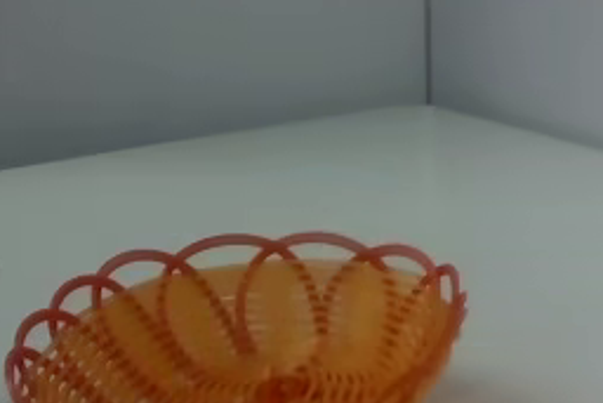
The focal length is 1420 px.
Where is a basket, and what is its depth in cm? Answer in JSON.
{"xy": [215, 401], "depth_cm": 47.2}
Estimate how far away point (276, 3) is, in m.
0.94
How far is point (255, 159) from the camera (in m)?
0.86
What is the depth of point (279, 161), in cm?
85.3
